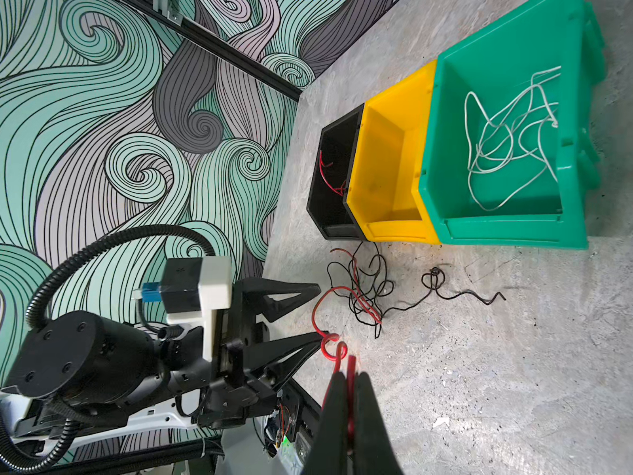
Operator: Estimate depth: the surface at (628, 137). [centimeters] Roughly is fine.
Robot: about 18cm
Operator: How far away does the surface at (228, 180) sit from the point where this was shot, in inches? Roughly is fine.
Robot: about 33in
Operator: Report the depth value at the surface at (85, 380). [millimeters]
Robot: about 217mm
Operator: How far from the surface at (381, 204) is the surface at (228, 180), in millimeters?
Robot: about 585mm
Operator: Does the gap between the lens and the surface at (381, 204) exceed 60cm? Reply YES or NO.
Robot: NO
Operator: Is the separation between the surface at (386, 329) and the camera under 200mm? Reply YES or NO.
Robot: NO
